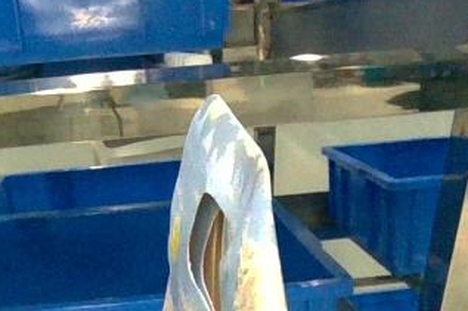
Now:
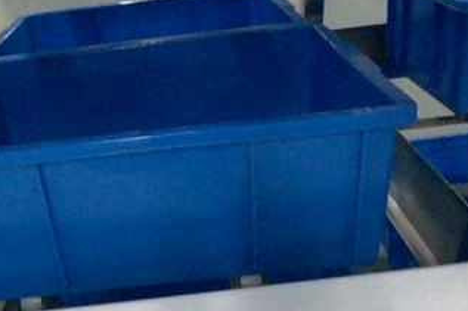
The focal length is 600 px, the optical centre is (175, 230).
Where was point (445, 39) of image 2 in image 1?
[378, 210]
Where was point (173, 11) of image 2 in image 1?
[140, 177]
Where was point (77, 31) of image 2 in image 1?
[51, 192]
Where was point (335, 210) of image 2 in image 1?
out of view
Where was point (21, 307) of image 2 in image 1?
out of view
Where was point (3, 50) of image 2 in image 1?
out of view
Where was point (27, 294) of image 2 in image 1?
out of view
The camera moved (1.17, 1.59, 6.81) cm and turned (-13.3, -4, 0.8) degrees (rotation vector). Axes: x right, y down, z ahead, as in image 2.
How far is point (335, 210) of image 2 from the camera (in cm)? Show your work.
Match in image 1: out of view, so can't triangulate
Depth ≈ 55.0 cm
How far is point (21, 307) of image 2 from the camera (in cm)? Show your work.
Match in image 1: out of view, so can't triangulate
Depth ≈ 61.1 cm
